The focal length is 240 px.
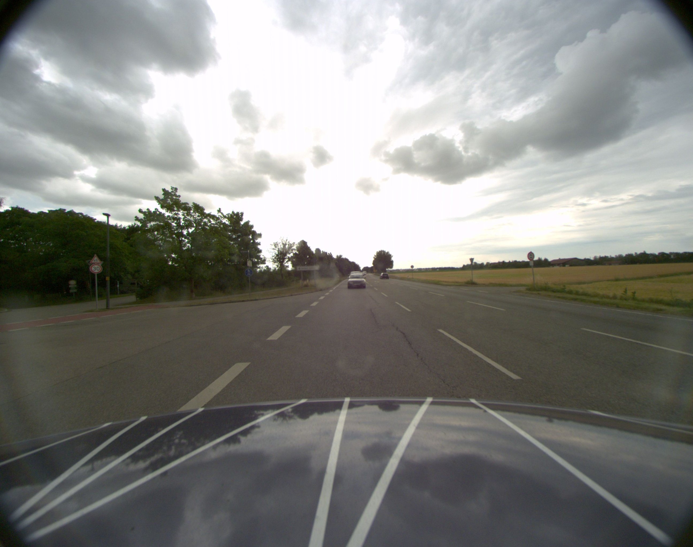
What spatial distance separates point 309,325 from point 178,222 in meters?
20.9

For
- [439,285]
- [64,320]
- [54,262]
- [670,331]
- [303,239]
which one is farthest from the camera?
[303,239]

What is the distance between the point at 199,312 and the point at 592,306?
18586 mm

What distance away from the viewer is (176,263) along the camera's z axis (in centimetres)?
2252

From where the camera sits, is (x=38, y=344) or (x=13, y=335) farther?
(x=13, y=335)

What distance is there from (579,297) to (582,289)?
448cm

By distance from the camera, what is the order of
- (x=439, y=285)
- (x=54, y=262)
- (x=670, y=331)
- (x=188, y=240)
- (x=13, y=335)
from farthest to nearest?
(x=54, y=262) > (x=439, y=285) > (x=188, y=240) > (x=13, y=335) > (x=670, y=331)

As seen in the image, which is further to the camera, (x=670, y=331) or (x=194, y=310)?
(x=194, y=310)

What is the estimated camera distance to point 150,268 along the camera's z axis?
869 inches

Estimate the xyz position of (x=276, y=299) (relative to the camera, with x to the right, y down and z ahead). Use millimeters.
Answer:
(-4996, 1637, 16945)

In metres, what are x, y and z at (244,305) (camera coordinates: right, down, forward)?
(-6.26, 1.75, 14.75)

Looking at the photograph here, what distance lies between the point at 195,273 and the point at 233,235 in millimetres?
10525

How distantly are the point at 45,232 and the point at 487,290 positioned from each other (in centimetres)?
5228

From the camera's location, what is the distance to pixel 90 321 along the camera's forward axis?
36.9ft

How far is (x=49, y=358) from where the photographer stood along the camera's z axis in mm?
5702

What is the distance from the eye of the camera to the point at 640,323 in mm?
7263

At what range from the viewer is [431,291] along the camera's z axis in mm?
19205

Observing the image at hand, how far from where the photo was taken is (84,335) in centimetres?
818

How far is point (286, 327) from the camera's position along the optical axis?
7706mm

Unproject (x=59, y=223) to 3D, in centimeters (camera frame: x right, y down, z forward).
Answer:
(-3690, -678, 3111)

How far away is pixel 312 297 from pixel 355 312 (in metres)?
6.91

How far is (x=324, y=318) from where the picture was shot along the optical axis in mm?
8918

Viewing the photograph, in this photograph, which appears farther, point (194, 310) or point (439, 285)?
point (439, 285)
